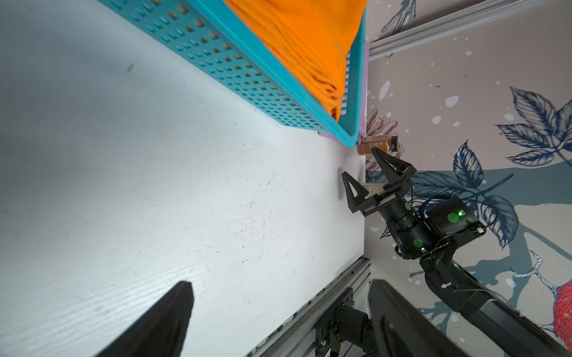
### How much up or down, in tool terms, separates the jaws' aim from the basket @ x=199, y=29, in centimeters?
Up 10.9 cm.

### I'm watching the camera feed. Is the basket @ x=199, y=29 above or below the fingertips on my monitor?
Above.

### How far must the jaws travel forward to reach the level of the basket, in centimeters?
About 9.8 cm.

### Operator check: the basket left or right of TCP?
Left.

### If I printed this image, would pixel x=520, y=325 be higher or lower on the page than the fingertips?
Lower.

